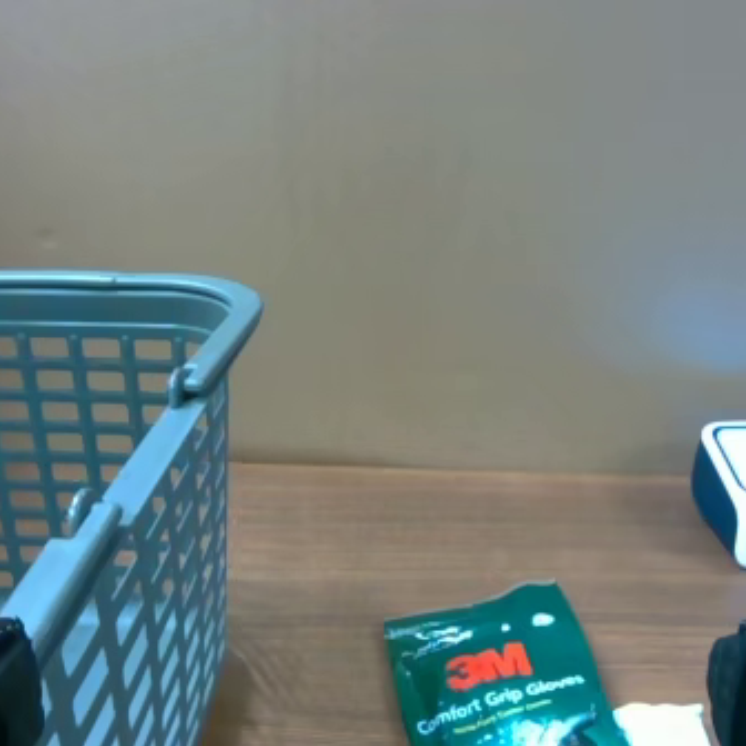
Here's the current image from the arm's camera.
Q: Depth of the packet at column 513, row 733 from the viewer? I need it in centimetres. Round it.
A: About 44 cm.
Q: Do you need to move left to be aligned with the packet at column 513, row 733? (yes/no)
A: No.
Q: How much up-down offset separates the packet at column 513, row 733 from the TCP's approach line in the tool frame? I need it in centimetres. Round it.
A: 30 cm down.
